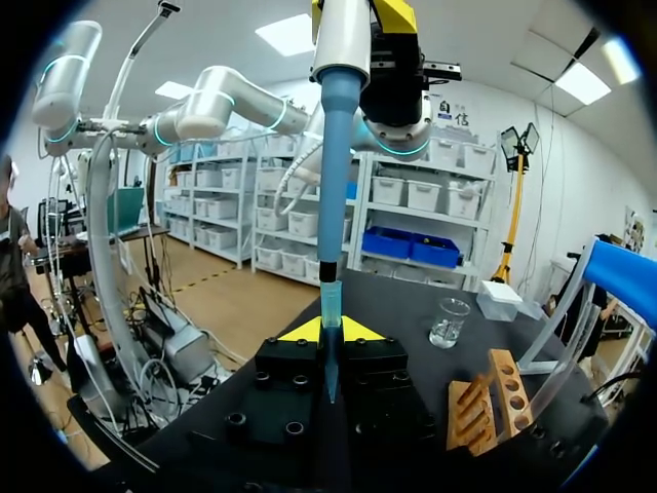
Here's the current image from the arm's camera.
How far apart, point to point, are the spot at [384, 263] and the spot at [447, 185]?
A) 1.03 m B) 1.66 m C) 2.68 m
A) 1.03 m
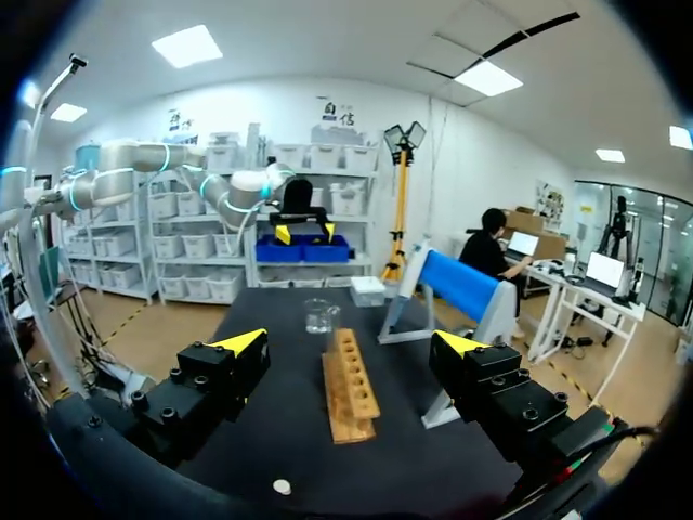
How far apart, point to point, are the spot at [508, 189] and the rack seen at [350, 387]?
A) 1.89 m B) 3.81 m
B) 3.81 m
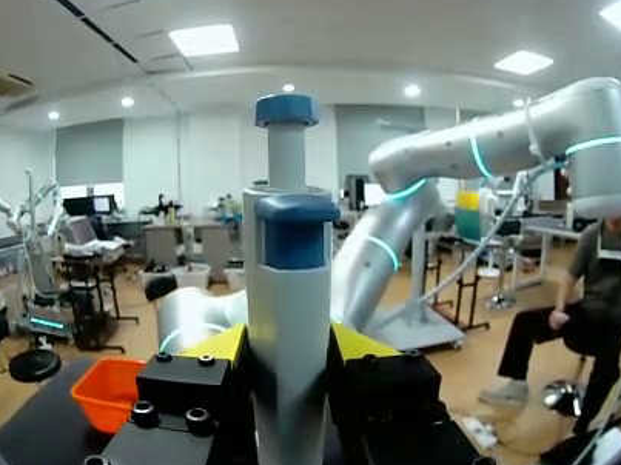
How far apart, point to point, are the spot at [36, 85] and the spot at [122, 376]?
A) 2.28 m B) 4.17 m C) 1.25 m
B) 4.17 m
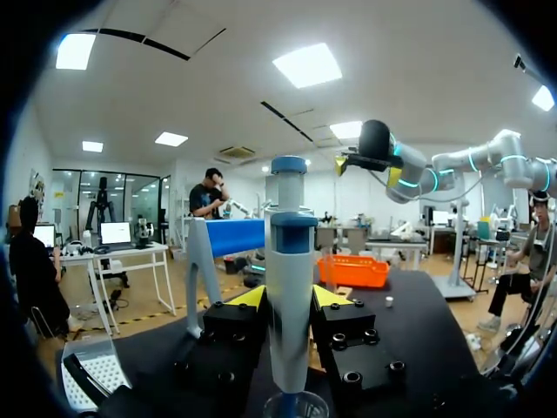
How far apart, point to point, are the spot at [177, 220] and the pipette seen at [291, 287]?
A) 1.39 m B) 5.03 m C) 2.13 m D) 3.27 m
B) 5.03 m
